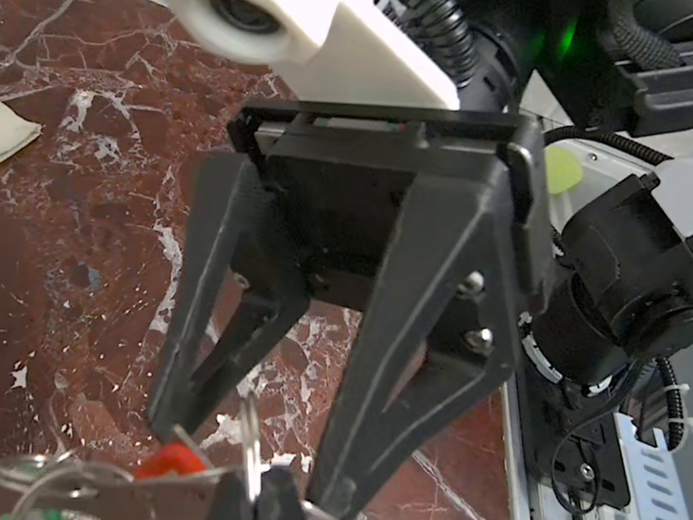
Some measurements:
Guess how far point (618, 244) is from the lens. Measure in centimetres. roughly 42.0 cm
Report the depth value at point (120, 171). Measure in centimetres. roughly 46.6 cm
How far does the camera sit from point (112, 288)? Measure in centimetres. roughly 41.0 cm
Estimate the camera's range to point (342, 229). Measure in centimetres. roughly 20.3 cm
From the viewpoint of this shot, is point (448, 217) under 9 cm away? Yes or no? no
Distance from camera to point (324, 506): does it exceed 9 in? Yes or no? no
